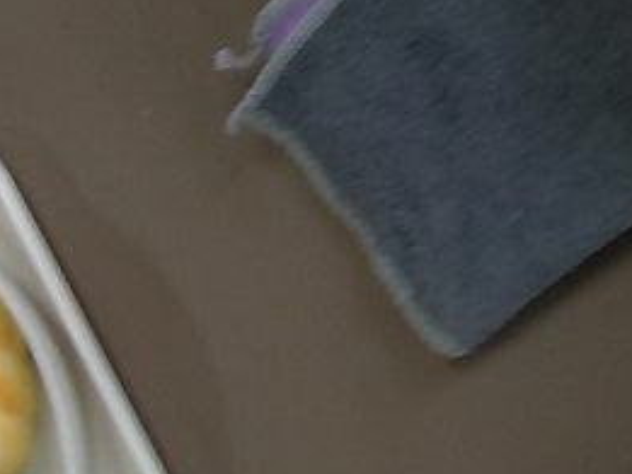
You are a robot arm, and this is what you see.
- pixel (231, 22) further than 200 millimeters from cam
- yes
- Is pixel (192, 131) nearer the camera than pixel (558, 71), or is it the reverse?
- pixel (558, 71)
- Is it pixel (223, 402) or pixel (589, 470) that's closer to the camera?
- pixel (589, 470)
